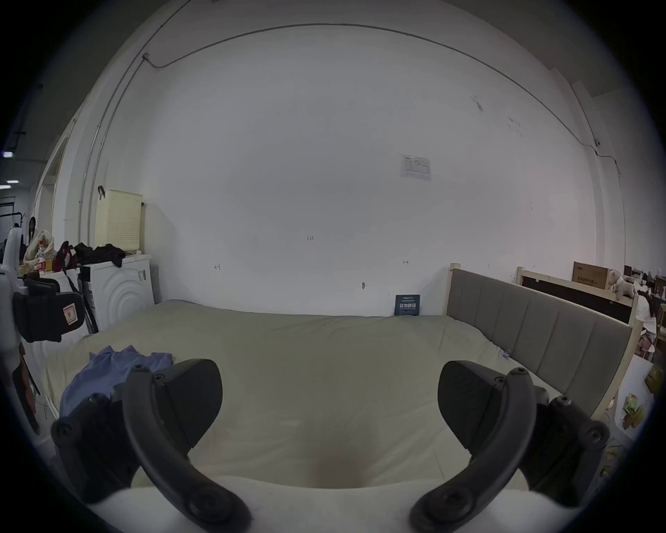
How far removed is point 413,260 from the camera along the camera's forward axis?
3.959 ft

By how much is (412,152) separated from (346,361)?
4.258ft

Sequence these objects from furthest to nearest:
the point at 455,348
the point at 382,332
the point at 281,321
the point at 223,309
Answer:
the point at 223,309 → the point at 281,321 → the point at 382,332 → the point at 455,348

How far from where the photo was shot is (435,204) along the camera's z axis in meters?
1.16

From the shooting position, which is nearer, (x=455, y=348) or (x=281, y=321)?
(x=455, y=348)

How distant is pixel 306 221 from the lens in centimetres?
116.6

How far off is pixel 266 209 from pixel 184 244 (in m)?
0.70

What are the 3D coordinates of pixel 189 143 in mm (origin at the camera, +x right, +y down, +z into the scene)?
(-1117, -959, 1063)

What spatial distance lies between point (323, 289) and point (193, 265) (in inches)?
37.60

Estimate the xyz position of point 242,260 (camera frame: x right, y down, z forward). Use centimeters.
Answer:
(-58.0, -4.1, 118.5)

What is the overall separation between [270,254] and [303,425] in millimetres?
981

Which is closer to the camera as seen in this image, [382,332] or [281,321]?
[382,332]

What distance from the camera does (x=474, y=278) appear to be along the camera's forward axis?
35.62 inches

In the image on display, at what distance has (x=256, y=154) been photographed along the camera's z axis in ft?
3.62

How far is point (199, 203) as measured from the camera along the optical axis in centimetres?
113.2

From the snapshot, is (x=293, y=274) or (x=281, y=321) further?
(x=293, y=274)

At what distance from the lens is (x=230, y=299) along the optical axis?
121.1 cm

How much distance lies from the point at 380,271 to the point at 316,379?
800mm

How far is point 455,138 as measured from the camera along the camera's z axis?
108.4cm

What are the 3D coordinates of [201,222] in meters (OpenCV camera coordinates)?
(-0.910, -0.303, 1.149)

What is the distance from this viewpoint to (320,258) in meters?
1.19

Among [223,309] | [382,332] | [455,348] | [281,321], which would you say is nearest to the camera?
[455,348]

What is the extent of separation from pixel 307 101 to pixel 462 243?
1477 mm
